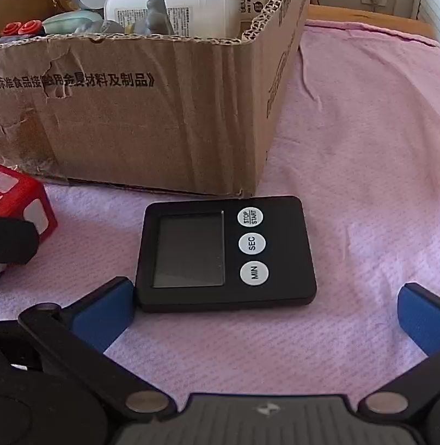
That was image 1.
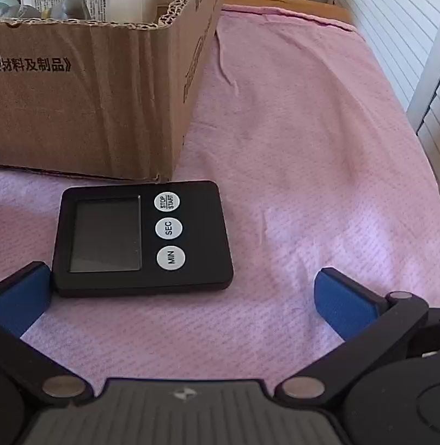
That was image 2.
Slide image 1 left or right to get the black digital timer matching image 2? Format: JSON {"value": "left"}
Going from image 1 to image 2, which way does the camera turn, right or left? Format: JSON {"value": "right"}
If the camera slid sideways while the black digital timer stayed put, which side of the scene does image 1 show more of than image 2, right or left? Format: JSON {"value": "left"}
